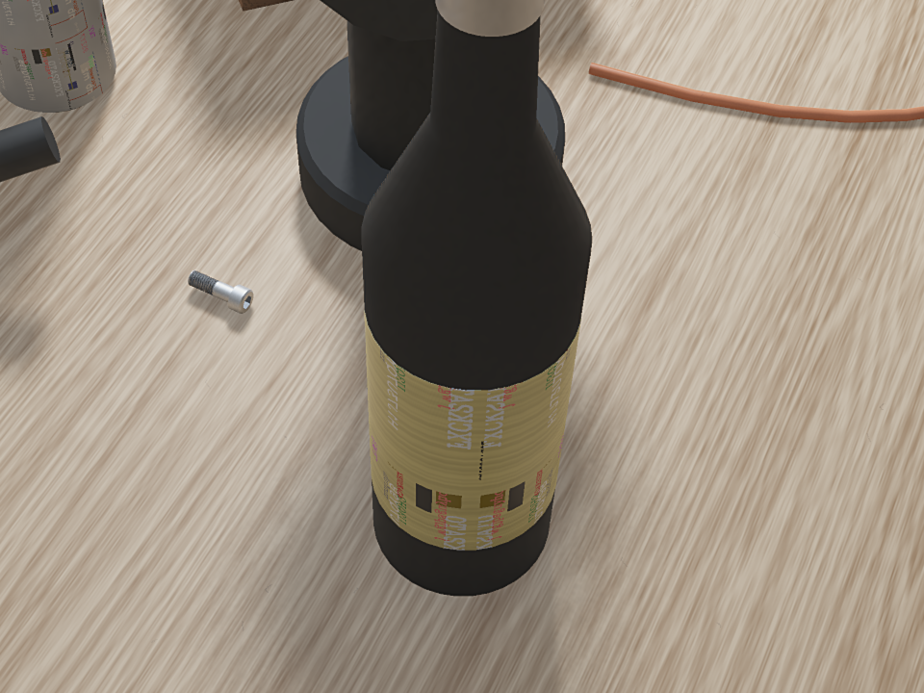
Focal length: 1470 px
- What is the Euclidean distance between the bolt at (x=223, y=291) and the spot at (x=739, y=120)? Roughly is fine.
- ~29 cm
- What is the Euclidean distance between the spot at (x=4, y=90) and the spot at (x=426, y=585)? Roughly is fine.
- ~35 cm
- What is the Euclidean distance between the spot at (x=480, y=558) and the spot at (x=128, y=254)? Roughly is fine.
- ~25 cm
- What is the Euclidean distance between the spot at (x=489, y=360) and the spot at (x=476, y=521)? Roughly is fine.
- ~10 cm
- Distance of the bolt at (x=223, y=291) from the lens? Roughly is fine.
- ~69 cm
